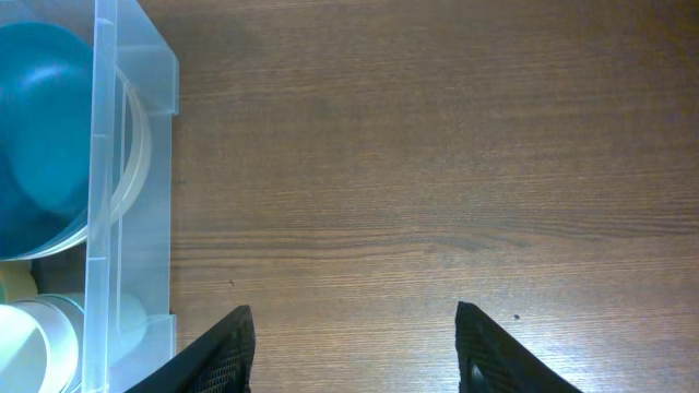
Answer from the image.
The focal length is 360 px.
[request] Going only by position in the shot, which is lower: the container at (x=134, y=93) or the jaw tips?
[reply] The jaw tips
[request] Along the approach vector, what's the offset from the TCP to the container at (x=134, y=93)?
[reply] Around 8.5 inches
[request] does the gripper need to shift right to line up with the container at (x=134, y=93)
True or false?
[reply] False
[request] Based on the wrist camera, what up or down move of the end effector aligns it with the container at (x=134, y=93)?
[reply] Up: 1.1 inches
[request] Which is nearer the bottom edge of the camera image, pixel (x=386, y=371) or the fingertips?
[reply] Pixel (x=386, y=371)
